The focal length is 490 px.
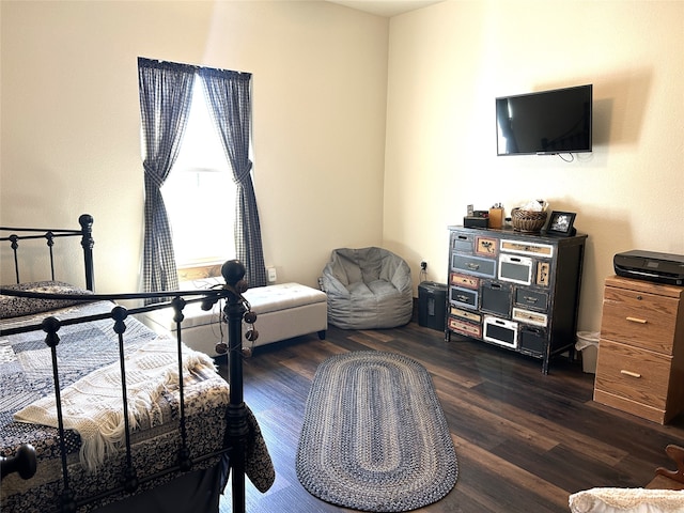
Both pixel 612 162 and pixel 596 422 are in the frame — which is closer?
pixel 596 422

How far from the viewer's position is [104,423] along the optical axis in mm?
1561

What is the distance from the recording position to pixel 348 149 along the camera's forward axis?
4922 mm

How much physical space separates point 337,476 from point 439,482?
18.7 inches

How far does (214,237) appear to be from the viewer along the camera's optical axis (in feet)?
13.9

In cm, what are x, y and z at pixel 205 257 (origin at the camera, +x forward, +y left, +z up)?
(419, 117, 0)

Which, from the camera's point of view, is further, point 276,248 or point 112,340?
point 276,248

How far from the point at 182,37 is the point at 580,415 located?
3809 mm

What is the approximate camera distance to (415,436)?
8.64 feet

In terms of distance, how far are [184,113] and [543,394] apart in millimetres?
3296

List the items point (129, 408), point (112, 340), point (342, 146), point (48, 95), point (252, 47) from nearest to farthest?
1. point (129, 408)
2. point (112, 340)
3. point (48, 95)
4. point (252, 47)
5. point (342, 146)

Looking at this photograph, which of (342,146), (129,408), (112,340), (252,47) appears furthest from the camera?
(342,146)

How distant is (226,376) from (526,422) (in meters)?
2.02

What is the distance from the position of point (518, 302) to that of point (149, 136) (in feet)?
9.93

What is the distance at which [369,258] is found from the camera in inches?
200

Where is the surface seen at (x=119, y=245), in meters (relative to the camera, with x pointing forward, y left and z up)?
(3.64, 1.66, 0.08)

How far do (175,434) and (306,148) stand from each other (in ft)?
10.9

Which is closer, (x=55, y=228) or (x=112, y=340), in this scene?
(x=112, y=340)

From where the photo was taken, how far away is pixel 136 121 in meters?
3.61

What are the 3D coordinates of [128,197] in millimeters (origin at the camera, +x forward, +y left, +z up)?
(3652, 1593, 443)

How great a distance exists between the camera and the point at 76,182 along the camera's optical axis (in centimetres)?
341

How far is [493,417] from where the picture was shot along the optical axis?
9.43 ft

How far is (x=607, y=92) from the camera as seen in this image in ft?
11.2
